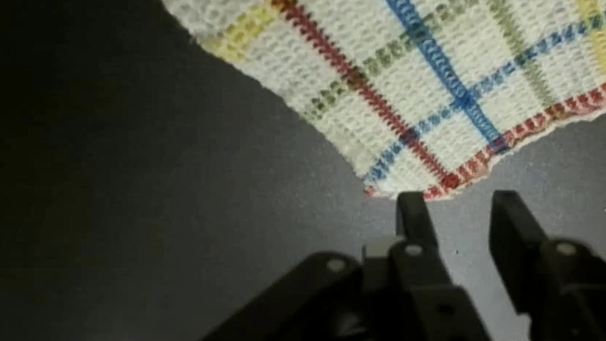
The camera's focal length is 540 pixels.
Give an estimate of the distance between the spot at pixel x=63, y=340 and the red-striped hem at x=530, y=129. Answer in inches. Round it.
10
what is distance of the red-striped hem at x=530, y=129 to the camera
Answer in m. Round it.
0.23
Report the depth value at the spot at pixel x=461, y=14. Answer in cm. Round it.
19
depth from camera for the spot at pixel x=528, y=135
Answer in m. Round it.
0.24
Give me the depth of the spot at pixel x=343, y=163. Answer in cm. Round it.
24
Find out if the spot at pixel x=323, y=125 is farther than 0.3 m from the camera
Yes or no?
No
